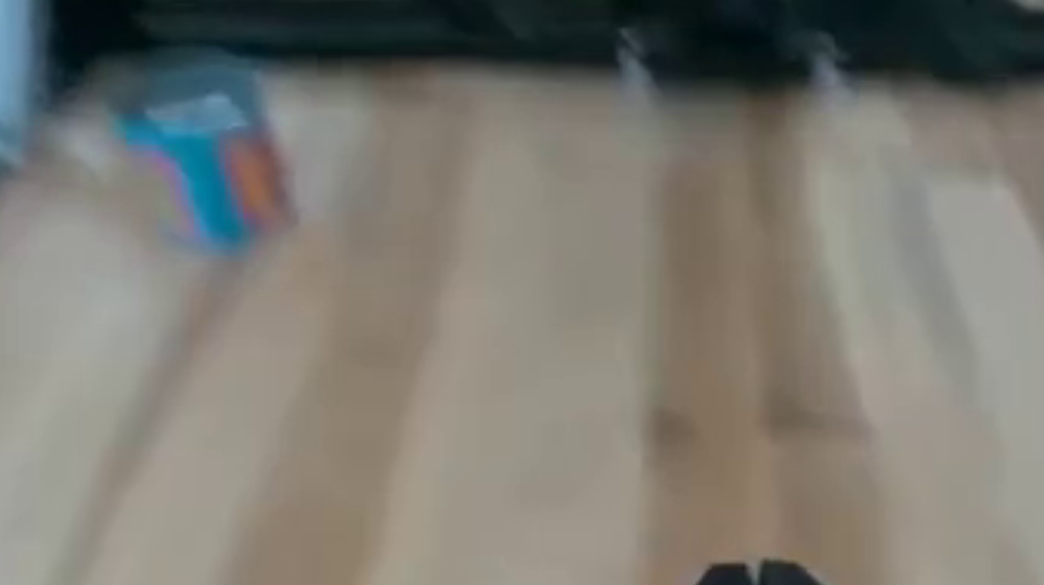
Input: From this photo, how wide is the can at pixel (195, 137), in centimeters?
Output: Just about 5.3cm.
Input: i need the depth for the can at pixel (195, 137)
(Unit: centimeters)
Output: About 40.9cm from the camera.
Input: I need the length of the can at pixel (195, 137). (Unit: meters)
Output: Roughly 0.085m.
